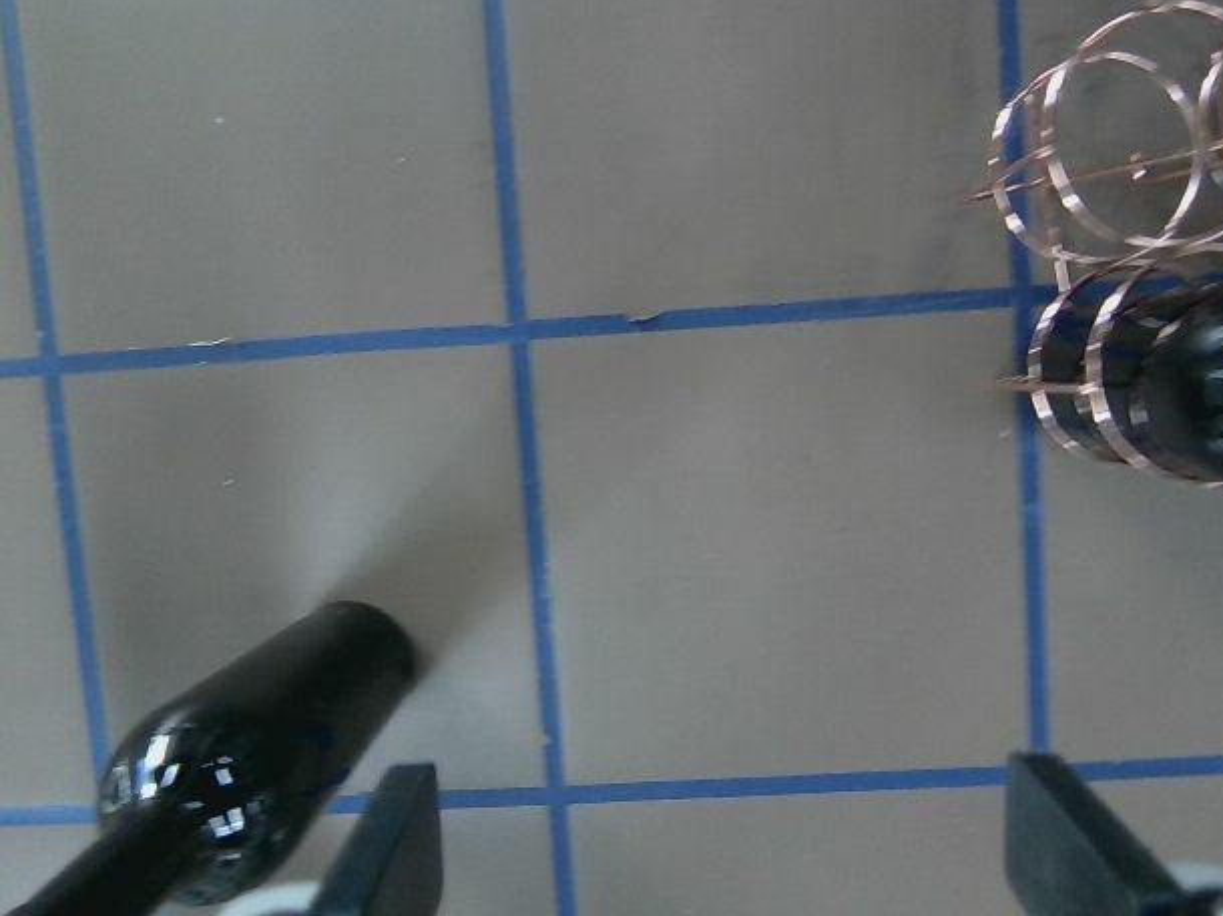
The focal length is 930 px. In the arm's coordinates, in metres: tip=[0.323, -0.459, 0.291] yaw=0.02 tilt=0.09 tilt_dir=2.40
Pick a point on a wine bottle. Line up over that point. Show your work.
Wine bottle: at (215, 784)
Spot straight below the gripper: (713, 533)
Gap right in the image ≈ -0.160 m
Gap up in the image ≈ -0.055 m
Image right, in the arm's axes = (cos(yaw), sin(yaw)) = (cos(0.02), sin(0.02)) = (1.000, 0.020)
Image up, in the arm's axes = (-sin(yaw), cos(yaw)) = (-0.020, 1.000)
Move = gap right × image right + gap up × image up = -0.160 × (1.000, 0.020) + (-0.055) × (-0.020, 1.000) = (-0.159, -0.058) m
Target = tip + move = (0.323, -0.459) + (-0.159, -0.058) = (0.164, -0.517) m
Distance to move = √((-0.159)² + (-0.058)²) = 0.169 m
Lined up already (within 0.02 m)? 0.169 ≥ 0.02, so no
